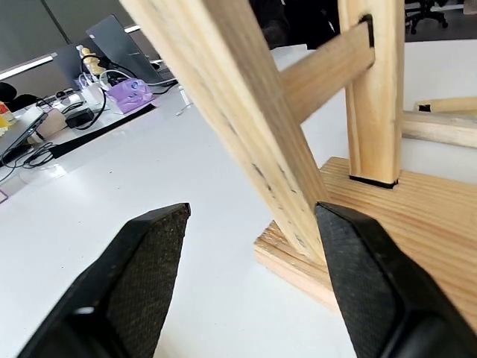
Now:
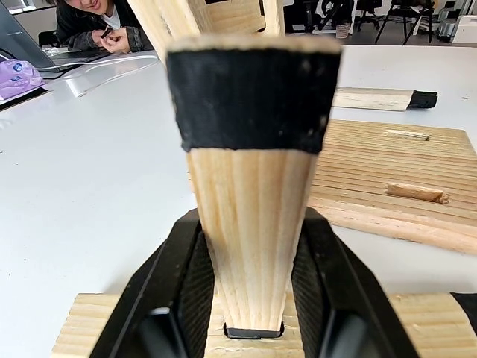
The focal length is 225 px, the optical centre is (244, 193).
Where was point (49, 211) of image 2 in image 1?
hidden
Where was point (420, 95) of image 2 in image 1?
out of view
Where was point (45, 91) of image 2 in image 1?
[153, 107]
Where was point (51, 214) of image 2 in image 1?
hidden
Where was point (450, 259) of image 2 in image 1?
out of view
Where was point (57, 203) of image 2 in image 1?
hidden
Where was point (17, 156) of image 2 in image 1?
[121, 181]
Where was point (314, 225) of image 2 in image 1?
on the gripper
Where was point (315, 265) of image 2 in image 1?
on the gripper
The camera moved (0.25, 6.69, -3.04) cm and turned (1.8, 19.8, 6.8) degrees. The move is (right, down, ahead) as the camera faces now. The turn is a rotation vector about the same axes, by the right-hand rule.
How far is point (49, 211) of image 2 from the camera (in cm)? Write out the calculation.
In image 1: hidden, so can't triangulate
Estimated depth ≈ 20.5 cm
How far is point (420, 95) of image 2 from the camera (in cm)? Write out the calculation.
In image 1: out of view, so can't triangulate
Estimated depth ≈ 28.5 cm
